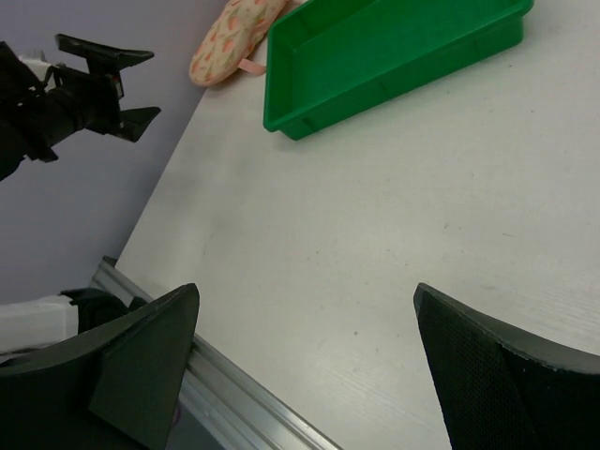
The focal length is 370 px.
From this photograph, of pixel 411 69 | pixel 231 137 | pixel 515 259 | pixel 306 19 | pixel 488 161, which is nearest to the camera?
pixel 515 259

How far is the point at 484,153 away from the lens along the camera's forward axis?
416mm

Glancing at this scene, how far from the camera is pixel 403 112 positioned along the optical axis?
50.1 centimetres

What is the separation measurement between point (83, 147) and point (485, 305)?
762mm

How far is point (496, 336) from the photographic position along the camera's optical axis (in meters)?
0.087

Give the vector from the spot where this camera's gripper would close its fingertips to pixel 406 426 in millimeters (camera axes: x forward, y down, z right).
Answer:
(215, 176, 100)

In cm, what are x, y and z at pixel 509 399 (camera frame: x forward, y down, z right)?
(7.8, 3.6, 4.3)

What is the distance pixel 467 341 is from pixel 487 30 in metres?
0.438

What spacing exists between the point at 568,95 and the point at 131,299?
747mm

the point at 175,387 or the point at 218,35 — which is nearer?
the point at 175,387

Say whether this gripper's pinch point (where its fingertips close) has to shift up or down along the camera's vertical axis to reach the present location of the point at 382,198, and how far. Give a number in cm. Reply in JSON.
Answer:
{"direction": "up", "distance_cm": 6.0}

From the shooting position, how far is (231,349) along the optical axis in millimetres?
528

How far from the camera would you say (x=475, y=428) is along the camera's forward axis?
0.307ft

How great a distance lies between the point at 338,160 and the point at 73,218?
0.574 m

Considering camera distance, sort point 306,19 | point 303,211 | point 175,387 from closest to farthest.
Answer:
point 175,387 < point 303,211 < point 306,19

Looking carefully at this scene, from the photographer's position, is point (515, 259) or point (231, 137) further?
point (231, 137)

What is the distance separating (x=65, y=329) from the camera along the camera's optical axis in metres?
0.487

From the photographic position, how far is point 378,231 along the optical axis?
1.503ft

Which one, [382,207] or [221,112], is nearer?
[382,207]

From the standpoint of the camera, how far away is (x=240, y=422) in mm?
472

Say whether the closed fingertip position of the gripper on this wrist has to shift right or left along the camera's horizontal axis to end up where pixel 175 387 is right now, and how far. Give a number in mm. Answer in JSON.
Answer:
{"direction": "left", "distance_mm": 42}

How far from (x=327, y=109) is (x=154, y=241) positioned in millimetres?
442

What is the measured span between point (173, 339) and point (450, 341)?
87 mm

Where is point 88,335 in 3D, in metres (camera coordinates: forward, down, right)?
(0.091, 0.026, -0.055)

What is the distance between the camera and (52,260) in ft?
2.430

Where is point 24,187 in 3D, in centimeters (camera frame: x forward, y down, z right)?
(67.6, -8.2, -52.5)

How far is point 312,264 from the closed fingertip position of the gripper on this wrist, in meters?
0.349
